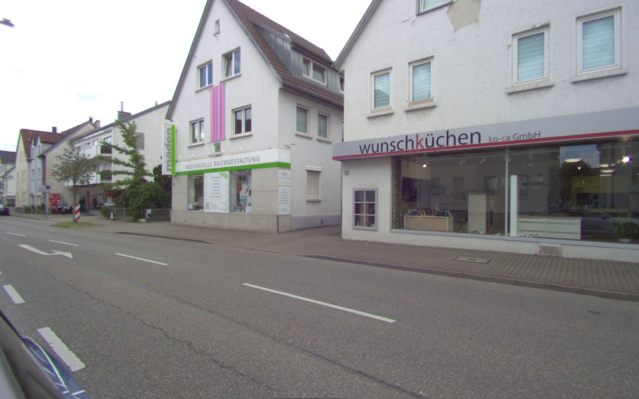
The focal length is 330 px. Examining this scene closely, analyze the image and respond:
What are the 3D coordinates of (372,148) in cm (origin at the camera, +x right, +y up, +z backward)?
(200, 168, -1139)

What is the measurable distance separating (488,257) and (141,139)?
37385mm

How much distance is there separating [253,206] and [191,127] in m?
7.57

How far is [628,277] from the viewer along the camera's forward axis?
21.2ft

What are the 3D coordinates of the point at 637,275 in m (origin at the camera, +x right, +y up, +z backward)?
(6.33, -1.47, -6.51)

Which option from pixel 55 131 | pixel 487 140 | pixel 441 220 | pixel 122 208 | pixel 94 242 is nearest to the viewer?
pixel 487 140

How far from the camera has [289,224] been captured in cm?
1546

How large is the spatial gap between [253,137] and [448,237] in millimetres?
10129

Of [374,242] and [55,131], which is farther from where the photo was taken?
[55,131]

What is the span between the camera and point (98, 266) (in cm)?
766

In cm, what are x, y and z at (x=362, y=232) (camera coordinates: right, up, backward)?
(177, -121, -1219)

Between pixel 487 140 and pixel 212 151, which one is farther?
pixel 212 151

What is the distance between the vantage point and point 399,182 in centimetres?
1173

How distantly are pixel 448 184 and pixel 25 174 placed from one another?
5939cm

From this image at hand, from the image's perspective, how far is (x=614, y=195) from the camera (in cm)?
1425

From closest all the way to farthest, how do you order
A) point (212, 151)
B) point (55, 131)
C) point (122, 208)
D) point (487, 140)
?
1. point (487, 140)
2. point (212, 151)
3. point (122, 208)
4. point (55, 131)

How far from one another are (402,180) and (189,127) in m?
13.9

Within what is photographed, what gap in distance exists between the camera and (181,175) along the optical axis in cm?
2035

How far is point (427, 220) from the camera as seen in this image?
11245mm

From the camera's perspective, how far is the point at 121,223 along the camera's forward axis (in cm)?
2433

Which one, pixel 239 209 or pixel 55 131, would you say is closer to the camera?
pixel 239 209

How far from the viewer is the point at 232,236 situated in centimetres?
1437

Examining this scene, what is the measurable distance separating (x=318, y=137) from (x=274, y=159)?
11.2 ft
